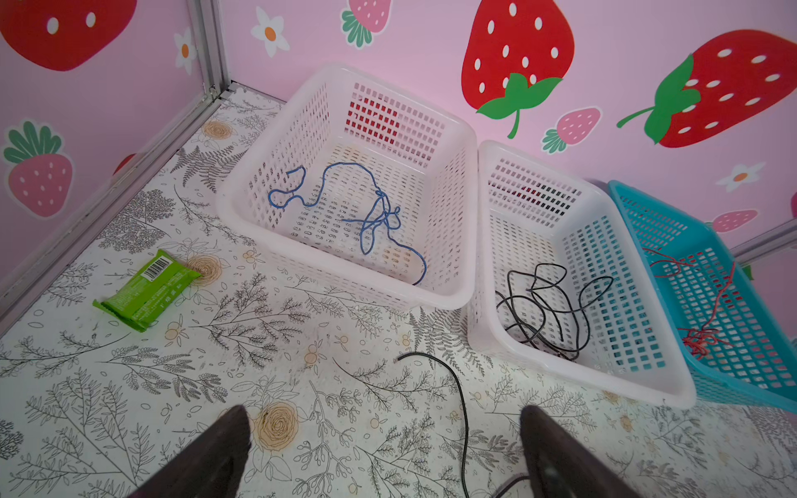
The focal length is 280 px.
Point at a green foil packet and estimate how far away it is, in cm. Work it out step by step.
Location: (146, 289)
Edges: (133, 276), (166, 308)
Span in pixels = √((166 - 133)² + (308 - 276)²) = 46 px
Physical span ≈ 4.5 cm
Depth = focal length × physical span / span in pixels = 280 × 4.5 / 46 = 27.4 cm
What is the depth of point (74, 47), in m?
0.295
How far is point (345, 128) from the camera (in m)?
0.497
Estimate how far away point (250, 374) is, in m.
0.283
